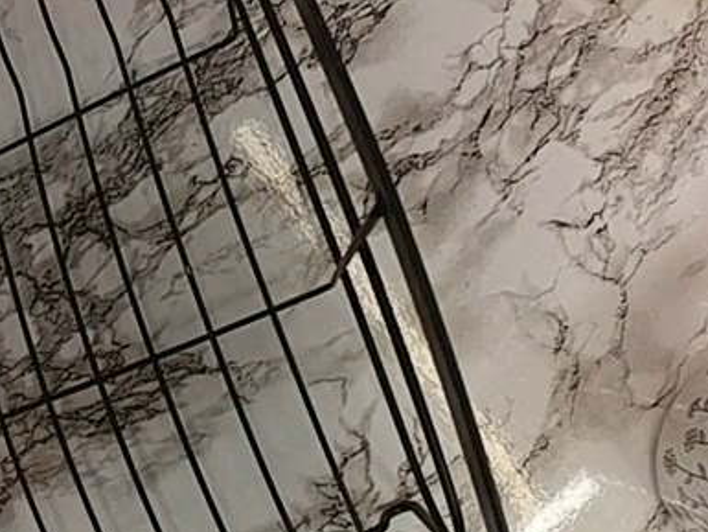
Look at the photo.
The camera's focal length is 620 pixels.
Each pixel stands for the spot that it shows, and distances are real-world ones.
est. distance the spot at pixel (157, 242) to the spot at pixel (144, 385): 2.5 inches.
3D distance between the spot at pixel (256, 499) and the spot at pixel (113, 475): 2.6 inches.
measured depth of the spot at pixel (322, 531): 10.0 inches.
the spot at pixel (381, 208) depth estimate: 10.7 inches.
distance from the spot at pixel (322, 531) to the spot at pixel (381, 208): 5.7 inches.
